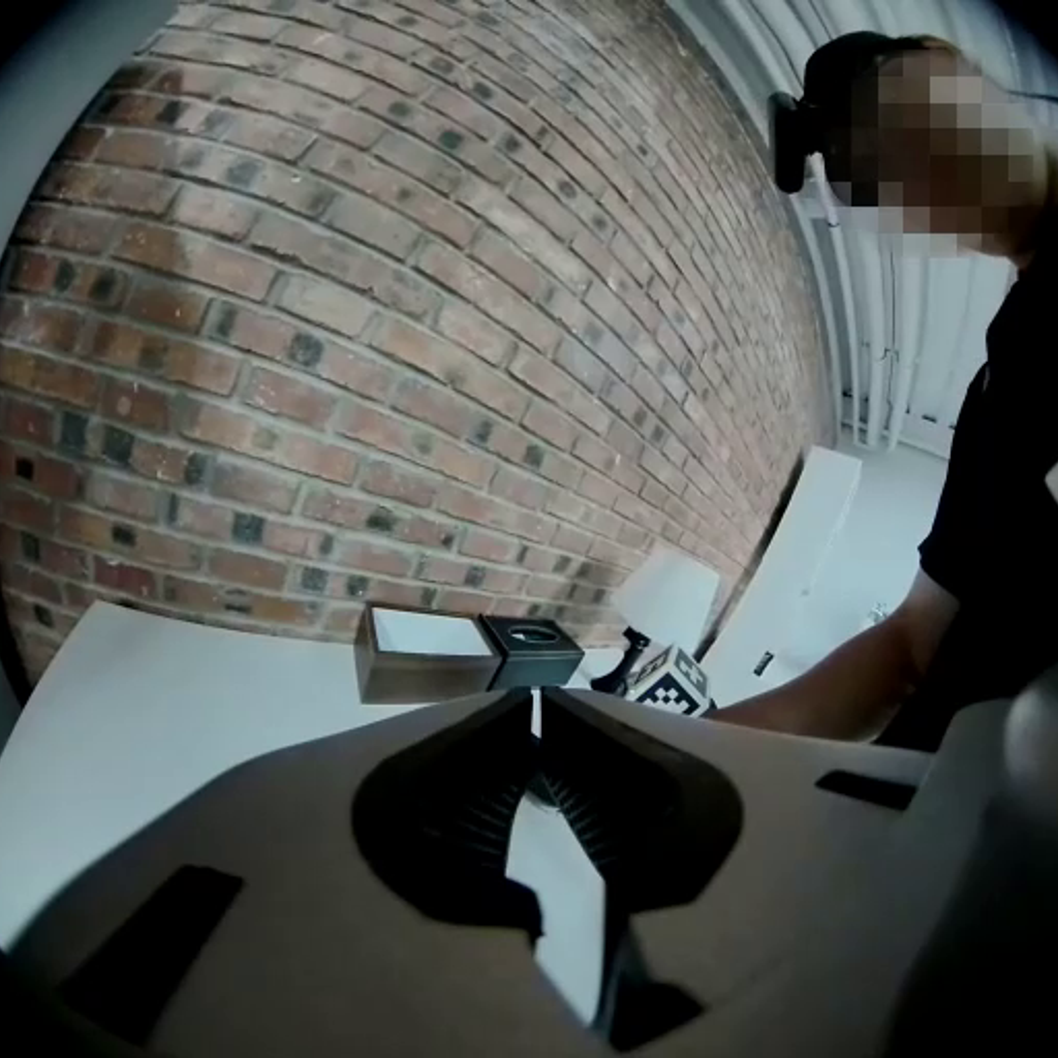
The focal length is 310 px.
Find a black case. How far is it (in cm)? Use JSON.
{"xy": [546, 662], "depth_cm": 55.8}
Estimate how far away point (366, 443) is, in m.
0.382
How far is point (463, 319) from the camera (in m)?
0.379
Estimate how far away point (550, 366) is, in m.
0.476
